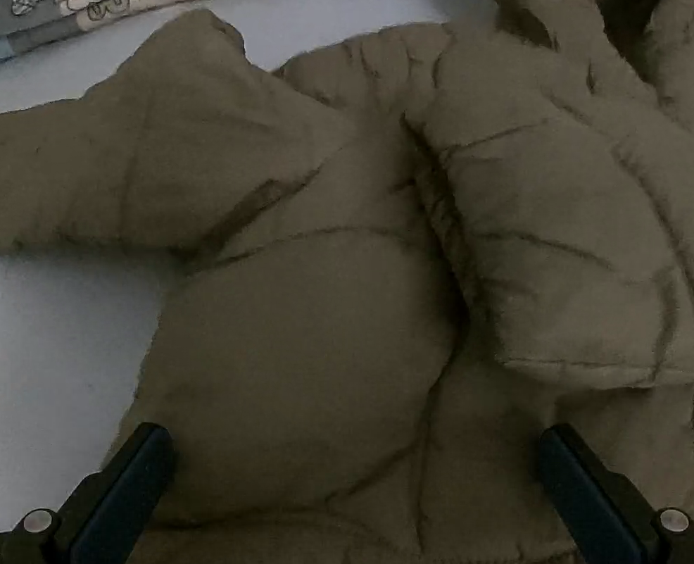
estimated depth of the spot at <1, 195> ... 21.8 centimetres
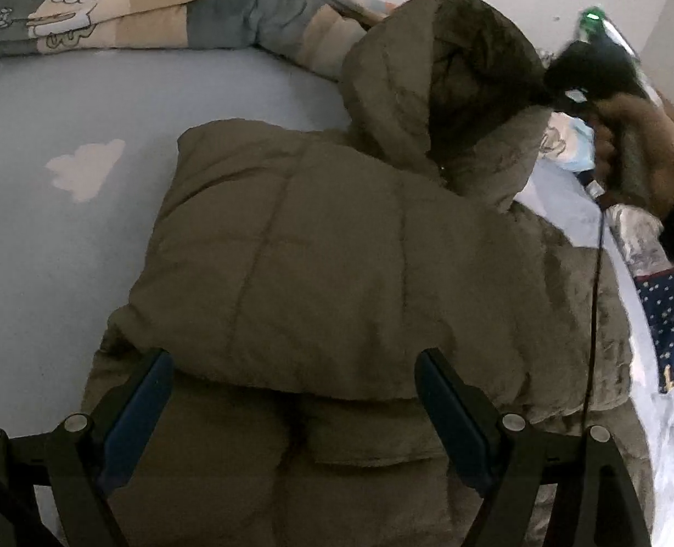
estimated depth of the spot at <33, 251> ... 17.3 centimetres
